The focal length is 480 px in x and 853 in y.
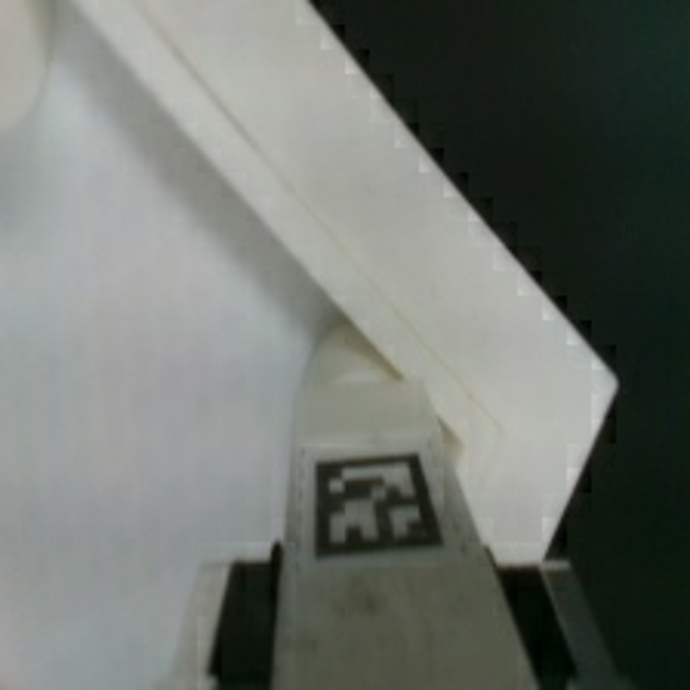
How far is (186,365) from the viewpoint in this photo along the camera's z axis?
0.142m

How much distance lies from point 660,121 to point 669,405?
4.8 cm

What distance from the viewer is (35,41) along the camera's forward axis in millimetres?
126

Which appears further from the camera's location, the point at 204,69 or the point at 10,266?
the point at 10,266

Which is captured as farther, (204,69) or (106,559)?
(106,559)

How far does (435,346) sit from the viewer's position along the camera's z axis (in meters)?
0.116

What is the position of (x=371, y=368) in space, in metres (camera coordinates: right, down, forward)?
(0.005, 0.004, 0.122)

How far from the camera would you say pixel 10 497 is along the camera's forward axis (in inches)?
5.85

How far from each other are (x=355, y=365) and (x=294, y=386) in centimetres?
2.6

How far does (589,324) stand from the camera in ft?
0.469

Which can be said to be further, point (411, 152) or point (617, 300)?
point (617, 300)

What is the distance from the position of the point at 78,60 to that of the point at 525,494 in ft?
0.433

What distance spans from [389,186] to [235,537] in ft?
0.263

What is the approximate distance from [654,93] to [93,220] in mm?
156

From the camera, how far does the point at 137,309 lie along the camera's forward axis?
140mm

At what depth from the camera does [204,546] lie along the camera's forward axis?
0.150 m

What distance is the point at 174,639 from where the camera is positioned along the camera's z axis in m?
0.155

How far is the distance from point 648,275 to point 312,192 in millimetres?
100

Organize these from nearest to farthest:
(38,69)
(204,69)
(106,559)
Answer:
(204,69) → (38,69) → (106,559)

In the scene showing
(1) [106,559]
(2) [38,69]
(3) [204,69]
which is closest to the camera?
(3) [204,69]

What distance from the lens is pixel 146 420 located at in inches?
5.70

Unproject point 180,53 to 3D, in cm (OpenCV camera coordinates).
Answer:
(-3.7, -3.5, 10.7)

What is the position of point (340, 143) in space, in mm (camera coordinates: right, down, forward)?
(-2, -25, 109)
